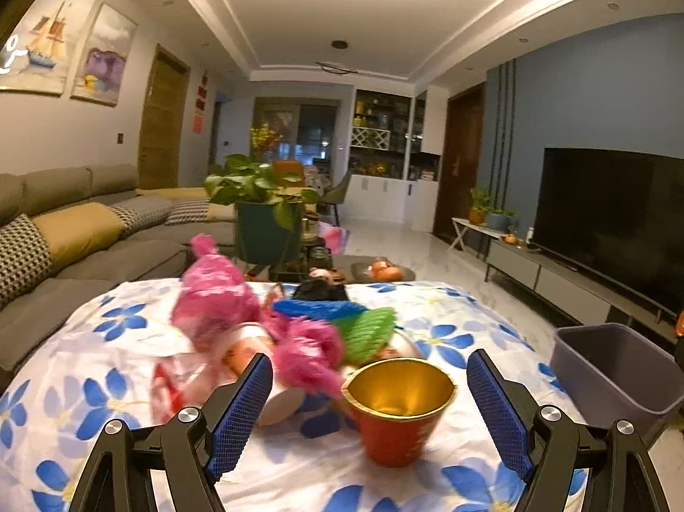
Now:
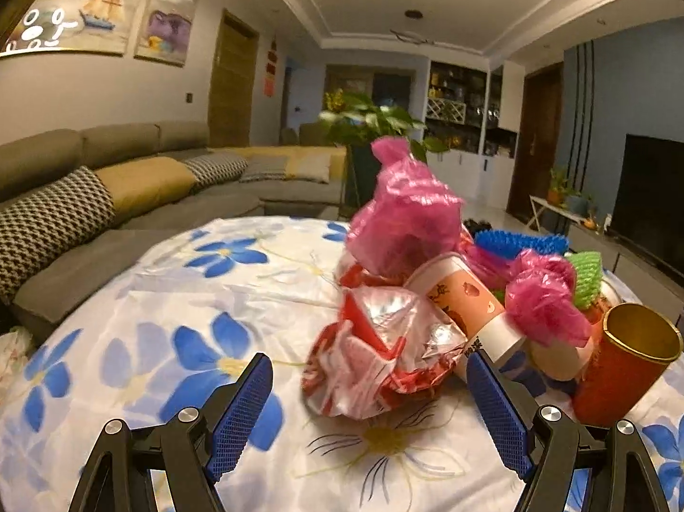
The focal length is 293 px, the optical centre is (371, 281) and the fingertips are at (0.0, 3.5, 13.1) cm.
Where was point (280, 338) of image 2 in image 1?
[145, 386]
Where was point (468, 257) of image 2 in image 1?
[269, 322]
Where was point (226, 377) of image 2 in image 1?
[111, 411]
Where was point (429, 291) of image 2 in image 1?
[223, 354]
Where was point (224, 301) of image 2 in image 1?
[114, 360]
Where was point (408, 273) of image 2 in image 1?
[213, 340]
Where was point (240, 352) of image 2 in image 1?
[121, 395]
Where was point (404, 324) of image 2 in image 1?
[186, 382]
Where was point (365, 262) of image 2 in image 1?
[185, 333]
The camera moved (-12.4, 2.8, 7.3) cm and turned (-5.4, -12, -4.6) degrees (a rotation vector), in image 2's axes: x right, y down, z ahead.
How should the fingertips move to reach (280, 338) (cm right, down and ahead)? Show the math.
Same point in image 1: (145, 386)
Lens distortion: too large to triangulate
Depth by eye ≈ 20.2 cm
Right of the camera ≈ -6.6 cm
Down from the camera ≈ 4.2 cm
Offset = (right, down, depth) - fingertips = (-6.6, 4.2, 20.2) - (0.0, 3.5, 13.1) = (-6.6, 0.7, 7.1) cm
Is that point where the fingertips would close? no
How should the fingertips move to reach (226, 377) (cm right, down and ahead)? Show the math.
Same point in image 1: (111, 411)
Lens distortion: too large to triangulate
Depth by eye ≈ 15.9 cm
Right of the camera ≈ -9.0 cm
Down from the camera ≈ 6.0 cm
Offset = (right, down, depth) - fingertips = (-9.0, 6.0, 15.9) - (0.0, 3.5, 13.1) = (-9.0, 2.5, 2.8) cm
Is that point where the fingertips would close? no
